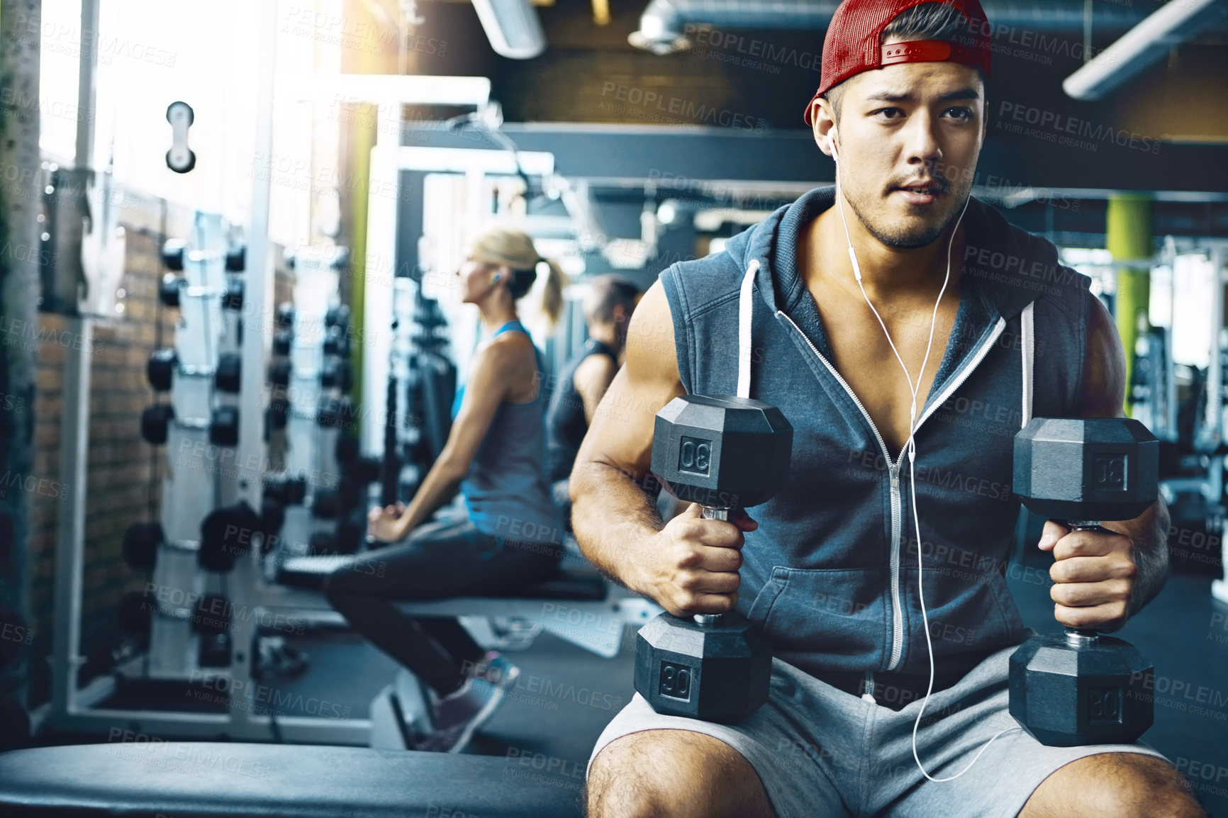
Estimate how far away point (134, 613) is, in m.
2.83
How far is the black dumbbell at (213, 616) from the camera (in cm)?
287.3
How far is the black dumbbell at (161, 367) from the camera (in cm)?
297.1
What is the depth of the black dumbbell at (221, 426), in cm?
289.5
